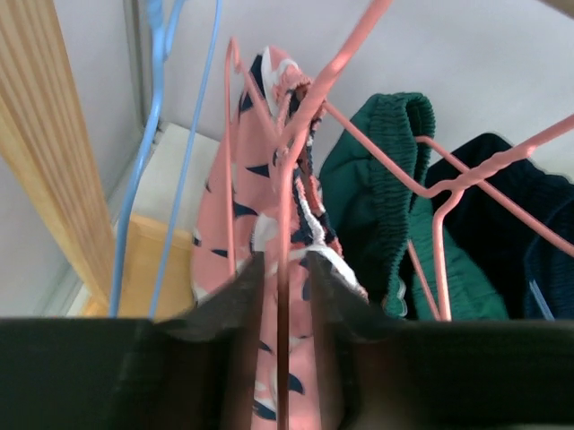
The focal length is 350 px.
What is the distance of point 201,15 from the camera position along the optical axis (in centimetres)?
46.7

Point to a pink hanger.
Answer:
[282,313]

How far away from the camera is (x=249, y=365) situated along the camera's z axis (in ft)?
0.33

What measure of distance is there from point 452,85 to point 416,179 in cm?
26.3

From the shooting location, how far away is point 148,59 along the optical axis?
53.1 centimetres

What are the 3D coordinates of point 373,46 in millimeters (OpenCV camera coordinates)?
(106, -218, 442)

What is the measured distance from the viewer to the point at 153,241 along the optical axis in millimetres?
563

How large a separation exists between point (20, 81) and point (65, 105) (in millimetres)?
41

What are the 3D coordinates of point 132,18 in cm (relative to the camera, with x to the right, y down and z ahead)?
(-20.9, -26.4, 45.8)

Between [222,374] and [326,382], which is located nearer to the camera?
[222,374]

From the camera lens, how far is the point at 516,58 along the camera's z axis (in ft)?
1.36

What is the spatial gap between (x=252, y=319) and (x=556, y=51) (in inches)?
19.10

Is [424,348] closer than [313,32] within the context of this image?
Yes

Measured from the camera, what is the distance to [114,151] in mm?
586

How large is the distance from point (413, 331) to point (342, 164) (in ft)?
0.98

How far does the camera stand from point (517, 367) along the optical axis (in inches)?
1.24

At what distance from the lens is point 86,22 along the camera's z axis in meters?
0.39

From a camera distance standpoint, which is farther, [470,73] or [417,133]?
[470,73]
